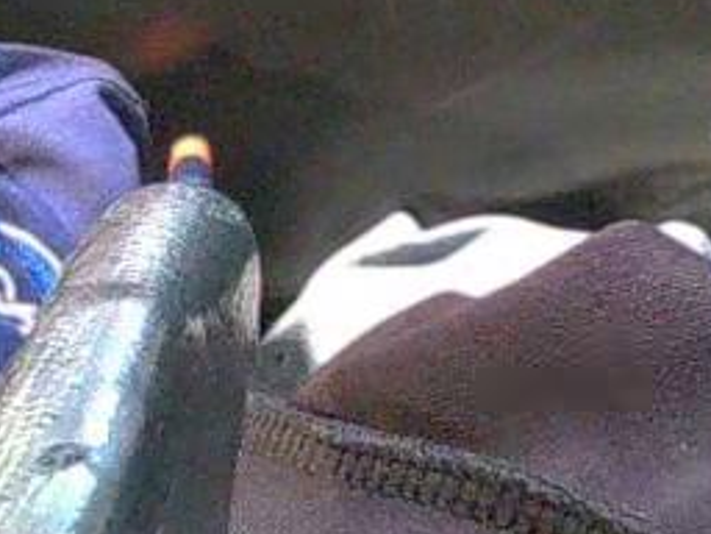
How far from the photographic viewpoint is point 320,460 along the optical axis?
13.8 centimetres

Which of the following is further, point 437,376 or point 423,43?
point 423,43

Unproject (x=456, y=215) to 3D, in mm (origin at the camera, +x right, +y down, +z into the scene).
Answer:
(27, -13, 294)

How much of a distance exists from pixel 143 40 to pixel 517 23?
0.097m

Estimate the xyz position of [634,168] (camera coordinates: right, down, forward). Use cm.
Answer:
(6.7, -2.3, 26.5)

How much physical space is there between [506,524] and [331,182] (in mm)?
198

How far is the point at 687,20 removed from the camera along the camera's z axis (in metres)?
0.230

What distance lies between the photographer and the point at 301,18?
0.282 m

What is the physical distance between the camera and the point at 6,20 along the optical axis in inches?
11.21

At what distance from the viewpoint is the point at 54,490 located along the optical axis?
6.3 centimetres

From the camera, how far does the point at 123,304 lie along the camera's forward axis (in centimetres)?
7.5

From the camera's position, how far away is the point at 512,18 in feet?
0.853

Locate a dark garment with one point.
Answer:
[570,479]

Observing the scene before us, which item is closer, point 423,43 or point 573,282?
point 573,282

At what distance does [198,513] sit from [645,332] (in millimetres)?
75

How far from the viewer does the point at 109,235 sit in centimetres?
8.9

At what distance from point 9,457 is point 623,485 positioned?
3.27 inches
